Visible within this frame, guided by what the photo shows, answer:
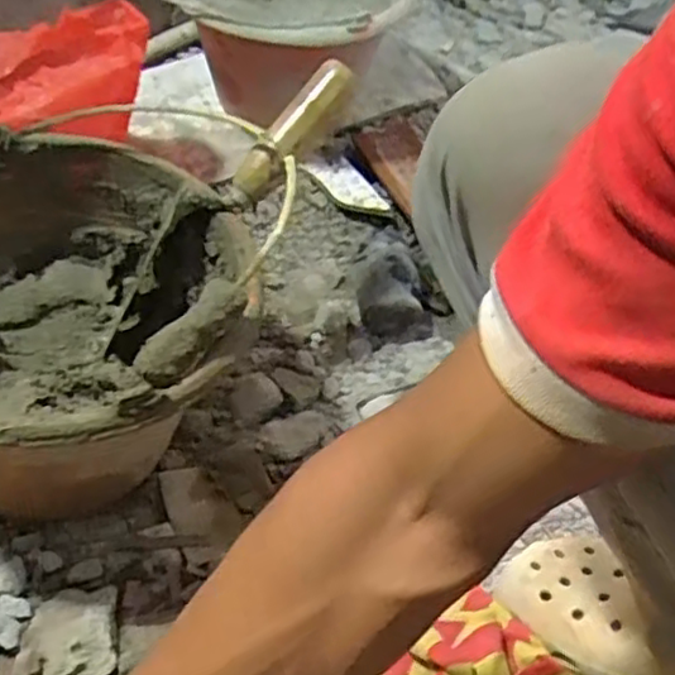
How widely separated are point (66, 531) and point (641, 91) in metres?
0.533

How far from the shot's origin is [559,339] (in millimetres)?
274

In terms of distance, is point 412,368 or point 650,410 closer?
point 650,410

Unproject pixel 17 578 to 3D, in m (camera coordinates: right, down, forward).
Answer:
(-0.232, 0.174, 0.594)

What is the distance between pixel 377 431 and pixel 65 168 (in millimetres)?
396

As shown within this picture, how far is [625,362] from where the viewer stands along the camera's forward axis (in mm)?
269

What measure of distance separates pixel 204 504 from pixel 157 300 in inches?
6.63

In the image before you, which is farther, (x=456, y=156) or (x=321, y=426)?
(x=321, y=426)

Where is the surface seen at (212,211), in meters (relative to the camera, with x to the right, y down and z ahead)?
(-0.095, -0.096, 0.623)

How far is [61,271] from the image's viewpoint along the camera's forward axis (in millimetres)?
672

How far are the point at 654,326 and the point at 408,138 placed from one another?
28.12 inches

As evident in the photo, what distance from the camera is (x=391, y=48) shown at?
1.012m

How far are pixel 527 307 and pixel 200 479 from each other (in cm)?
44.8

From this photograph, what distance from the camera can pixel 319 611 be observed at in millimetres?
342

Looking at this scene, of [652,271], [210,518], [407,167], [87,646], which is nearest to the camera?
[652,271]

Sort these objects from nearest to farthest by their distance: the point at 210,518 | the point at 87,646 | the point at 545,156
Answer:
the point at 545,156 < the point at 87,646 < the point at 210,518

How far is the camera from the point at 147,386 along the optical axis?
1.604 feet

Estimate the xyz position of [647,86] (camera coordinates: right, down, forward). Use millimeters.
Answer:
(96, -78, 254)

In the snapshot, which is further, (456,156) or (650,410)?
(456,156)

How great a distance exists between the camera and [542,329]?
0.918ft

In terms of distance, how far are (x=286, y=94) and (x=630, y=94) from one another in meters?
0.730

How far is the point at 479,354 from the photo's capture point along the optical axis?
319mm

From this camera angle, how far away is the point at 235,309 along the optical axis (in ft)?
1.726
